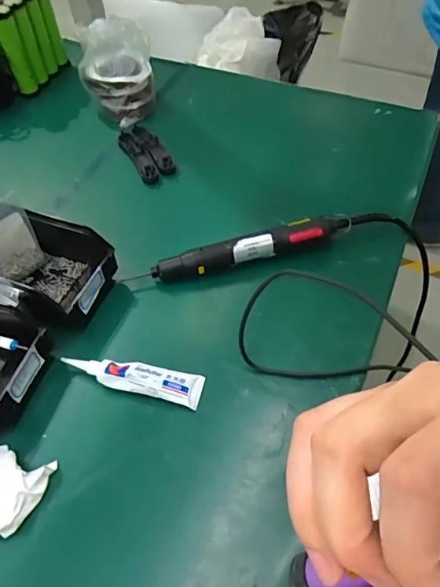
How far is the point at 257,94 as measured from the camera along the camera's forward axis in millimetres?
841

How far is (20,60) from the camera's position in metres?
0.84

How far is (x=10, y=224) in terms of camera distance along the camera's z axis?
57.8 cm

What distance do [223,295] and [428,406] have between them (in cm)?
42.7

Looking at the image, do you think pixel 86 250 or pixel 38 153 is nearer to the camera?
pixel 86 250

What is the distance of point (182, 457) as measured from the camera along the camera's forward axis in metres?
0.45

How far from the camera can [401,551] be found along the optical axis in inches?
5.16

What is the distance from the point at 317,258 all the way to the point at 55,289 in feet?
1.09

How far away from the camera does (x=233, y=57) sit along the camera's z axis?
103.4 centimetres

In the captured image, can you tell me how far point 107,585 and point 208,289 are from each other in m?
0.33

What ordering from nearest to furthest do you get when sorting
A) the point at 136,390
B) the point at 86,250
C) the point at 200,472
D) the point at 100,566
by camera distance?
1. the point at 100,566
2. the point at 200,472
3. the point at 136,390
4. the point at 86,250

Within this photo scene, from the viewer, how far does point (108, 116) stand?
0.82 meters

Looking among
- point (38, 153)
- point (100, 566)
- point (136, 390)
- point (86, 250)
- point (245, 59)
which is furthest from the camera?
point (245, 59)

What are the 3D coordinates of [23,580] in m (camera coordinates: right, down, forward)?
(-0.166, 0.242, 0.395)

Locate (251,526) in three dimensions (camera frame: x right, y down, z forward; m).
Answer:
(0.027, 0.205, 0.414)

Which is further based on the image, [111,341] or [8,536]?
[111,341]

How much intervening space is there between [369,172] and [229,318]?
1.241 feet

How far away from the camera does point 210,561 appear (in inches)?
15.69

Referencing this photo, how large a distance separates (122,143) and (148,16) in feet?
1.73

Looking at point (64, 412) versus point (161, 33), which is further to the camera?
point (161, 33)

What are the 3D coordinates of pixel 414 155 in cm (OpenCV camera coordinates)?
(31.4, -22.2, 75.4)

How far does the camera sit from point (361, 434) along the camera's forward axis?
0.14 meters

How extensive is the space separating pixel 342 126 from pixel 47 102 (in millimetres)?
542
